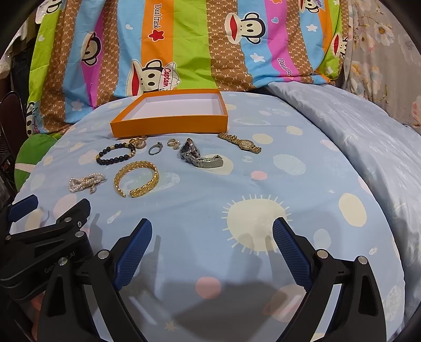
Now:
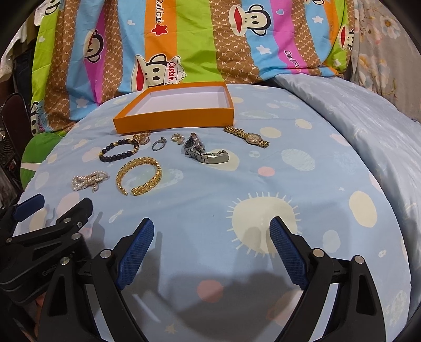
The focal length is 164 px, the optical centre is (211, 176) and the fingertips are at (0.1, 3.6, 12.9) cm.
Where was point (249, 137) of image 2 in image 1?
[242, 143]
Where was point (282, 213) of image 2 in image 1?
[275, 214]
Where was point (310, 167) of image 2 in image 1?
[301, 171]
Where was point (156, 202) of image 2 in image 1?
[154, 204]
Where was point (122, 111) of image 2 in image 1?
[119, 116]
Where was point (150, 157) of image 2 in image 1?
[147, 161]
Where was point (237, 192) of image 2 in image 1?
[231, 194]
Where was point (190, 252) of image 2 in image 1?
[188, 252]
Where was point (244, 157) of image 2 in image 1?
[238, 162]
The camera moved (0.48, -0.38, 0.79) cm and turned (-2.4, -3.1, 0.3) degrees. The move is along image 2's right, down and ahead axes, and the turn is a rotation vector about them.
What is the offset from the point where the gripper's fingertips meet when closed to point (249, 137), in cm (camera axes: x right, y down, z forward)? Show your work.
Same point in image 1: (242, 143)
Lens distortion: small
With the camera's turn undone = (242, 143) rotated by (2.4, 3.1, -0.3) degrees = (251, 135)
Parallax in x = 251 - 249 = 2 px, too small to triangulate
Depth by eye ≈ 22.4 cm
Right of the camera ≈ 5.4 cm
Down from the camera ≈ -5.6 cm
From the fingertips = (right, down, depth) - fingertips = (5.4, -5.6, 22.4) - (0.1, 3.6, 12.9) = (5.3, -9.2, 9.5) cm
Between the fingers? no
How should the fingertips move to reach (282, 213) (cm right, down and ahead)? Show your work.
Same point in image 1: (275, 214)
Lens distortion: small
With the camera's turn undone = (275, 214) rotated by (2.4, 3.1, -0.3) degrees = (285, 207)
Parallax in y = 207 - 213 = -6 px, too small to triangulate
Depth by eye ≈ 14.0 cm
Right of the camera ≈ 6.7 cm
Down from the camera ≈ 3.4 cm
From the fingertips = (right, down, depth) - fingertips = (6.7, 3.4, 14.0) - (0.1, 3.6, 12.9) = (6.6, -0.2, 1.1) cm
Between the fingers? no
